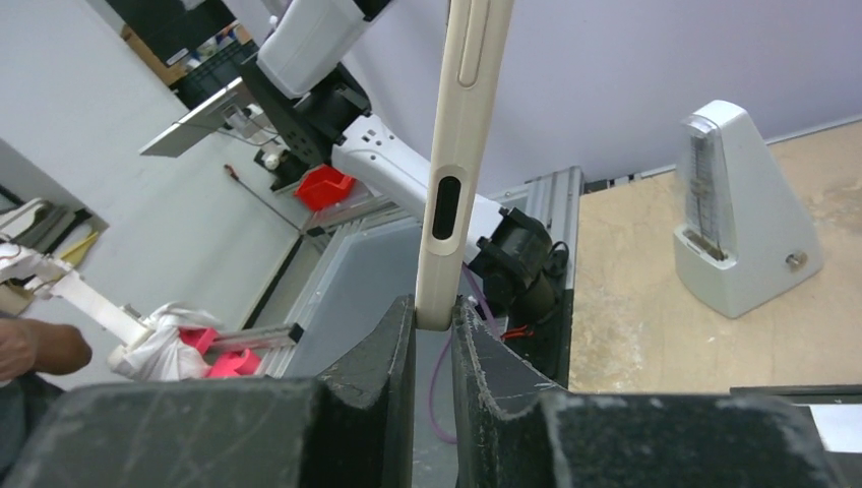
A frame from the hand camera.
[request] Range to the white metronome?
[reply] About 39.6 cm.
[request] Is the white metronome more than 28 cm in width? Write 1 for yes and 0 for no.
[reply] 0
